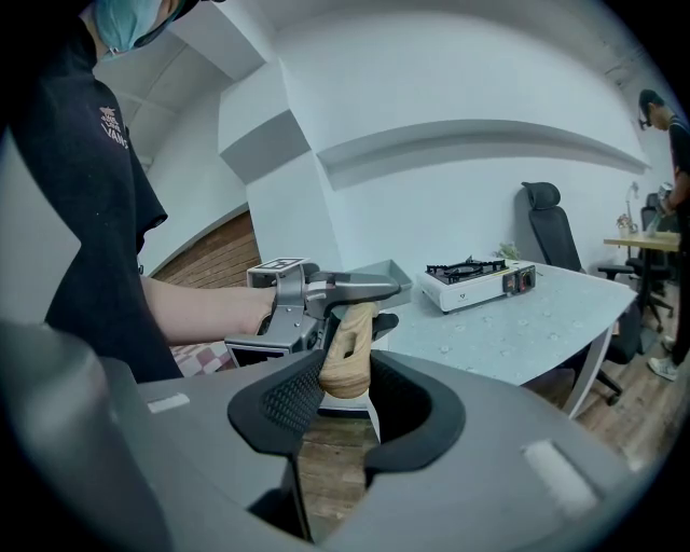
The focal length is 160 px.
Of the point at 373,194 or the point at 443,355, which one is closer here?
the point at 443,355

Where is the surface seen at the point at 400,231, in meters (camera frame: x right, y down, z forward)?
(0.270, -0.213, 0.779)

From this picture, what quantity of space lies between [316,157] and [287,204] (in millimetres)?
251

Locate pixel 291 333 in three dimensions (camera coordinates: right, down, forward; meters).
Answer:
(-0.047, 0.052, 0.131)

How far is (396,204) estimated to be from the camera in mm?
761

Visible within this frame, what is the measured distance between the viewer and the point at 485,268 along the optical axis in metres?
0.41

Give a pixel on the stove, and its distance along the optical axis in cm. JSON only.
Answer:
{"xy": [474, 279], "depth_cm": 36.5}

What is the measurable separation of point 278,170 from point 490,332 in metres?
0.95

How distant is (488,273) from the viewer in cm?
37.2

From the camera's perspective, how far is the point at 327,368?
0.304 ft

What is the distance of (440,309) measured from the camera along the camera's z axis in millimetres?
429

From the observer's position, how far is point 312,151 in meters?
0.61

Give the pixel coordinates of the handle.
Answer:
(348, 350)

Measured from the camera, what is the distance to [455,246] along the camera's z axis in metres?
0.73

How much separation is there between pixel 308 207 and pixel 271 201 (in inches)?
8.06

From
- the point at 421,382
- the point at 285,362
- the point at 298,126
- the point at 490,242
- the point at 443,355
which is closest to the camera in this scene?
the point at 421,382

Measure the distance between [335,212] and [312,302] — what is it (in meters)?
0.64

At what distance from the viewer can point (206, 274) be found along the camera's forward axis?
1.10 m
